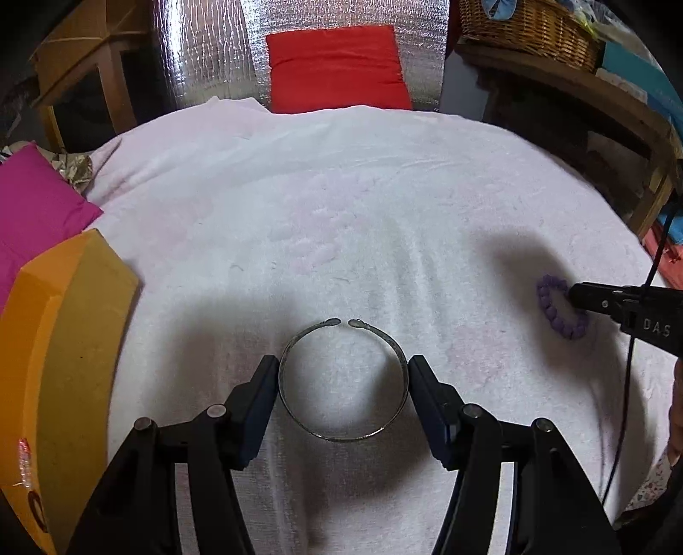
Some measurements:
which is deeper pixel 214,402 or pixel 274,106
pixel 274,106
which is deeper pixel 298,330 or pixel 293,208
pixel 293,208
which is deeper pixel 217,417 or pixel 458,284
pixel 458,284
distance from camera to pixel 316,222? Measure in mm. Leave out the unit.
210
